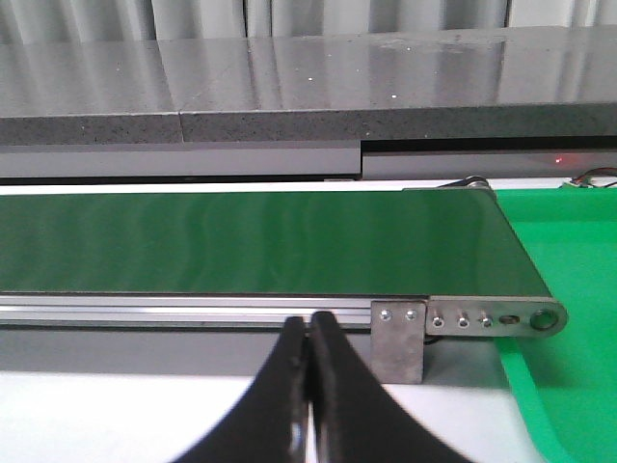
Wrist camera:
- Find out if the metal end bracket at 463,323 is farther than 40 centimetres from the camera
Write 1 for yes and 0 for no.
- 0
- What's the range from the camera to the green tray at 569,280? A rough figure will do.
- 41 centimetres or so.
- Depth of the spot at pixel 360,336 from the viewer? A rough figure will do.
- Approximately 33 centimetres.
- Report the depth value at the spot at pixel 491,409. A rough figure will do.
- The spot at pixel 491,409 sits about 30 centimetres away.
